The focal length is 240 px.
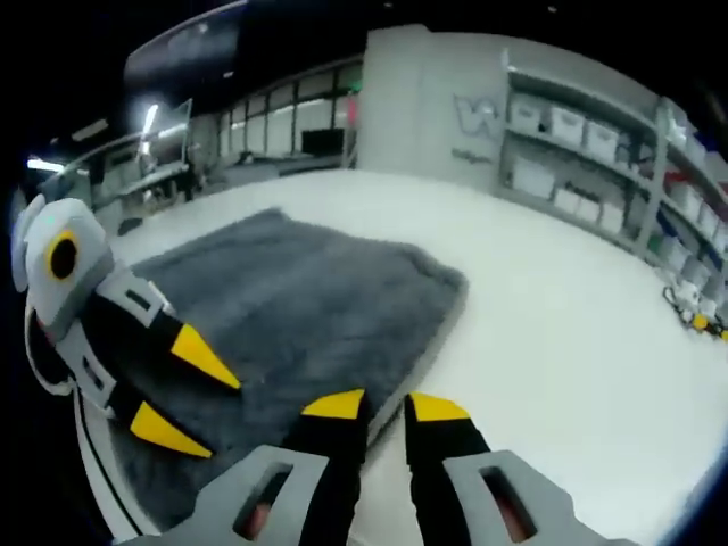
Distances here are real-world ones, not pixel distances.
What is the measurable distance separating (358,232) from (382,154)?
2.60 meters

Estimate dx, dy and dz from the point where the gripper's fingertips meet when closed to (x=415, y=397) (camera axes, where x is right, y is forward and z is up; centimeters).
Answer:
(0.5, -3.0, 0.5)

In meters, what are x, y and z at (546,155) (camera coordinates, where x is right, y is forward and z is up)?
(1.691, 1.753, 1.301)

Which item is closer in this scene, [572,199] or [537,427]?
[537,427]

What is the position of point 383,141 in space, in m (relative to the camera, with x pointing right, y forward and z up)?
(0.048, 2.451, 1.644)

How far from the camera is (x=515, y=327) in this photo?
0.649ft

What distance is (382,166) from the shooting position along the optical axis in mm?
2613

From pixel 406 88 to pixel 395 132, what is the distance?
58.7cm

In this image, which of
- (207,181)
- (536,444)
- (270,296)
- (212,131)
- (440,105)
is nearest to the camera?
(536,444)

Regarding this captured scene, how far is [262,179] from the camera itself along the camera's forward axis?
210.5 centimetres

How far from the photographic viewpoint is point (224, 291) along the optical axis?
20.1 centimetres

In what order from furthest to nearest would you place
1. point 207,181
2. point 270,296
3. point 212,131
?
point 212,131
point 207,181
point 270,296

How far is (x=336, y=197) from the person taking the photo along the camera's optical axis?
56.5 cm

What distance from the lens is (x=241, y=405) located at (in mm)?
109

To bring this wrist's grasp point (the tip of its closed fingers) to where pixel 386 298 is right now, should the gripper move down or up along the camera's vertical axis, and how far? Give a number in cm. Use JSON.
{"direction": "up", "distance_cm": 4.3}

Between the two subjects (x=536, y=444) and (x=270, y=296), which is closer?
(x=536, y=444)

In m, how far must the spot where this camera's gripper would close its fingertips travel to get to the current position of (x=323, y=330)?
0.07

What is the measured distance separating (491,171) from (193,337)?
8.976 feet

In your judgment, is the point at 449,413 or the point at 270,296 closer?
the point at 449,413

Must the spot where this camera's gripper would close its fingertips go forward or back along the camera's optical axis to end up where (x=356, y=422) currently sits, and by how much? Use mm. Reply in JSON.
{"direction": "back", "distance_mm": 51}

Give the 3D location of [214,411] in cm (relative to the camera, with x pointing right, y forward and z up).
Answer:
(-9.6, 10.1, -7.5)

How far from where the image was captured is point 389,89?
2.10 m

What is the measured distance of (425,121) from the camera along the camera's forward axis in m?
2.23

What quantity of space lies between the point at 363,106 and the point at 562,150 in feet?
7.42

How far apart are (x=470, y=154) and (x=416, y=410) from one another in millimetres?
2744

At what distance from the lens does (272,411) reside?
0.360 ft

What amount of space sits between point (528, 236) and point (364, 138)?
8.644 feet
